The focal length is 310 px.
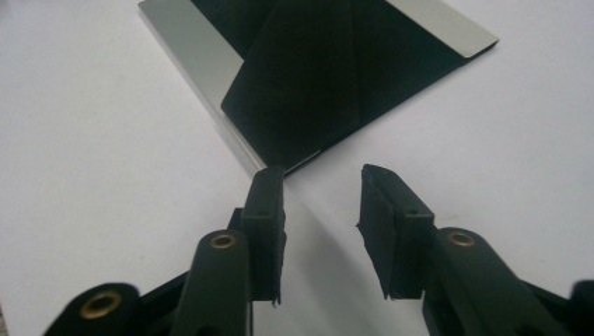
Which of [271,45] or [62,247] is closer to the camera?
[62,247]

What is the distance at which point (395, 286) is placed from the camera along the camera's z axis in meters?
0.07

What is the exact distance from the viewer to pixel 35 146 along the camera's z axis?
150 mm

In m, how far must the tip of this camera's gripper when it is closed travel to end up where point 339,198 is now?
0.03

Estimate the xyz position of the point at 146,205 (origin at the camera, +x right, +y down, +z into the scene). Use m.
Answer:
(-0.066, 0.017, 0.134)

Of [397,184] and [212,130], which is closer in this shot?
[397,184]

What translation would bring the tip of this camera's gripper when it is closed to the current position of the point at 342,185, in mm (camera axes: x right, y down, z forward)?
(12, 2, 26)

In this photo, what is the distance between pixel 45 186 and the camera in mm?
139

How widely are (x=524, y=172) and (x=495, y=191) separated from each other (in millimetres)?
19

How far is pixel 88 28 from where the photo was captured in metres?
0.19

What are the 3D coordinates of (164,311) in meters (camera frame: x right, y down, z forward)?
(-0.027, 0.029, 0.061)

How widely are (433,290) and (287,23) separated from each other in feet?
0.56

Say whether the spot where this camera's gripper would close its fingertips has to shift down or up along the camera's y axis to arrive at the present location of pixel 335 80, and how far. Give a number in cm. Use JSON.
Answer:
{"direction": "up", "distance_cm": 5.4}

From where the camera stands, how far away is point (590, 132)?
15.1 cm

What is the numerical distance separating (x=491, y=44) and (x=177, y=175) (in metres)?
0.19

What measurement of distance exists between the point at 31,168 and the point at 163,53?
9.0 cm

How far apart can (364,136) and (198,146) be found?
3.23 inches

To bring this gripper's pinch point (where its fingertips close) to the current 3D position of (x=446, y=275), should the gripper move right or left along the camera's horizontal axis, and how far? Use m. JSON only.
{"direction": "right", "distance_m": 0.021}

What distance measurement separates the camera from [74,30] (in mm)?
190

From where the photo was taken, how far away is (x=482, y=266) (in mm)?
58

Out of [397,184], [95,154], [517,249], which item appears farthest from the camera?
[95,154]

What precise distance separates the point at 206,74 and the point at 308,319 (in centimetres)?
13.5

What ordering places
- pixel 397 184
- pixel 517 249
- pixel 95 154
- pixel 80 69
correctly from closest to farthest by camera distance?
pixel 397 184, pixel 517 249, pixel 95 154, pixel 80 69

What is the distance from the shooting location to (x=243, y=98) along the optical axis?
0.527ft

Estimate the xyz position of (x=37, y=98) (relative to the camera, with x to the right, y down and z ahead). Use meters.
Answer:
(-0.141, -0.038, 0.164)

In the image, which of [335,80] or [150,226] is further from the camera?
[335,80]

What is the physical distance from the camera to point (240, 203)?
0.441ft
